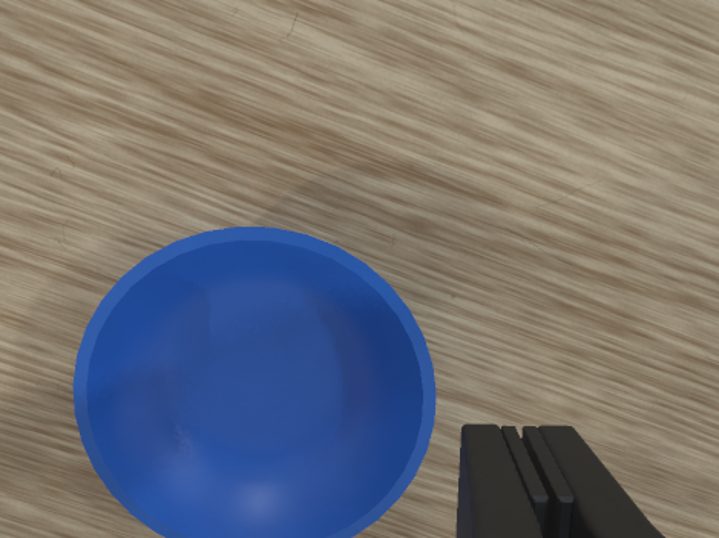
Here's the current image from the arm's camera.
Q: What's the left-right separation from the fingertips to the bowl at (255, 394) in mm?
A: 51 mm to the left
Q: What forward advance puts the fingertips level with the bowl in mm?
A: 69 mm
